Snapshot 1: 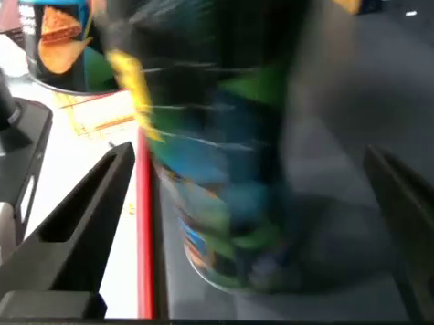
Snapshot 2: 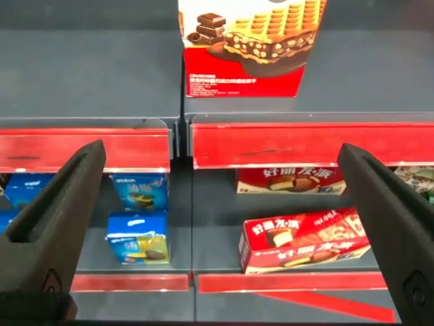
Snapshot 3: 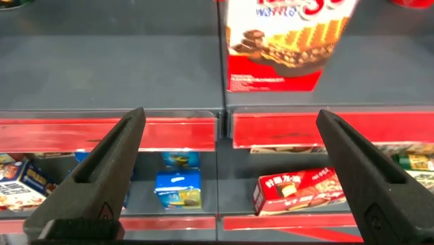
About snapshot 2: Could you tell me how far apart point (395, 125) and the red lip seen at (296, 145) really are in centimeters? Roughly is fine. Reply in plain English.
Measured point to point, point (395, 125) and the red lip seen at (296, 145) are 8 centimeters apart.
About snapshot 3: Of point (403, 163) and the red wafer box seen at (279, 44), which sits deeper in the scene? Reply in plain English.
Of the pair point (403, 163) and the red wafer box seen at (279, 44), the one farther out is point (403, 163).
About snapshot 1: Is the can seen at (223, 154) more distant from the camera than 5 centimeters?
Yes
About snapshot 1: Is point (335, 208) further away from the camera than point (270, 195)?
Yes
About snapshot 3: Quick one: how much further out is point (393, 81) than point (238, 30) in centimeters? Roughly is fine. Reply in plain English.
Depth-wise, point (393, 81) exceeds point (238, 30) by 6 centimeters.
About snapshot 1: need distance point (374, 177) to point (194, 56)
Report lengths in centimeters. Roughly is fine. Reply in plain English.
Straight-line distance, point (374, 177) to point (194, 56): 8 centimeters.
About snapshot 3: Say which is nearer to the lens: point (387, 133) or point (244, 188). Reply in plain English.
Comparing how far point (387, 133) and point (244, 188) are from the camera, the nearer is point (387, 133).
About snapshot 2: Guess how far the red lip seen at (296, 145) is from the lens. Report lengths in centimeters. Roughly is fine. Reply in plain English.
The range from the camera to the red lip seen at (296, 145) is 24 centimeters.
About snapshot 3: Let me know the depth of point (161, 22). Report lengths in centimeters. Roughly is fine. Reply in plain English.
Seen from the camera, point (161, 22) lies at a depth of 33 centimeters.
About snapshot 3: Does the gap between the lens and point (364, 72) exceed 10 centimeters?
Yes
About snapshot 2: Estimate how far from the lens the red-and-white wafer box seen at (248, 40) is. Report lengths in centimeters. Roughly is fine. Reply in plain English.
The red-and-white wafer box seen at (248, 40) has a depth from the camera of 21 centimeters.
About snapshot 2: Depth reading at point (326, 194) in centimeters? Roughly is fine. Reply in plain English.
The estimated depth of point (326, 194) from the camera is 64 centimeters.
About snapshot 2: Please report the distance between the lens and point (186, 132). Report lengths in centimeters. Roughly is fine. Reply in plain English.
The distance between the camera and point (186, 132) comes out to 25 centimeters.
